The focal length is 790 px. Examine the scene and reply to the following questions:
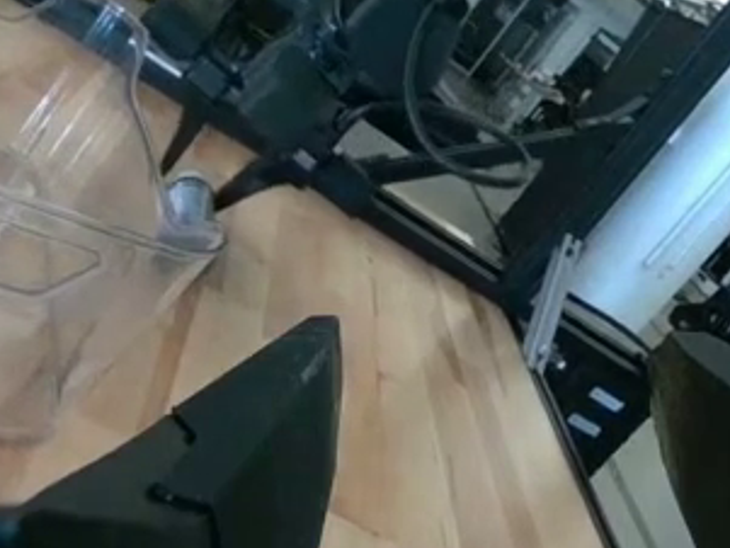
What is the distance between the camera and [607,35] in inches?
144.82

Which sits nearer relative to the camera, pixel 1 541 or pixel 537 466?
pixel 1 541

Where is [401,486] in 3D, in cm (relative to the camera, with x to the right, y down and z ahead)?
(1.9, 10.5, 39.8)

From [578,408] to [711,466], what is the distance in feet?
2.643

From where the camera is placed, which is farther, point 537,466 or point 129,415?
point 537,466

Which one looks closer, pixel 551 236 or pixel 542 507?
pixel 542 507

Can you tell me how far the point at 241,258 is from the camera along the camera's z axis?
1.533 feet

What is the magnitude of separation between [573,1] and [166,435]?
403.6 centimetres

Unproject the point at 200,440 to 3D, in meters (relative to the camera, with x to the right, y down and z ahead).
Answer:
(-0.014, 0.014, 0.071)

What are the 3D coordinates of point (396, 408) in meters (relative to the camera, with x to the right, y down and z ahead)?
(0.019, 0.076, 0.455)

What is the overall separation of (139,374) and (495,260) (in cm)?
54.6

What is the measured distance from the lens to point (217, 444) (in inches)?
2.77

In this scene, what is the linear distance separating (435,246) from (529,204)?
13.8 centimetres

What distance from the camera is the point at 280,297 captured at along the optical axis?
46.7 centimetres

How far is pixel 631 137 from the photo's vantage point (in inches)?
29.64

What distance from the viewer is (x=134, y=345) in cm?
34.9

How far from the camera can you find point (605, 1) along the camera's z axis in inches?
146.43

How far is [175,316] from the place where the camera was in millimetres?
385

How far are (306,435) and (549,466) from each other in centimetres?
48.1

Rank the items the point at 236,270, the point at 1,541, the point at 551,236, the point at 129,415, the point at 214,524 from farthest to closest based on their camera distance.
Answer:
1. the point at 551,236
2. the point at 236,270
3. the point at 129,415
4. the point at 214,524
5. the point at 1,541

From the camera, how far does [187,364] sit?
0.361 meters

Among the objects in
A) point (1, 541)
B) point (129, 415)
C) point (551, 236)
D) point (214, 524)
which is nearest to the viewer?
point (1, 541)
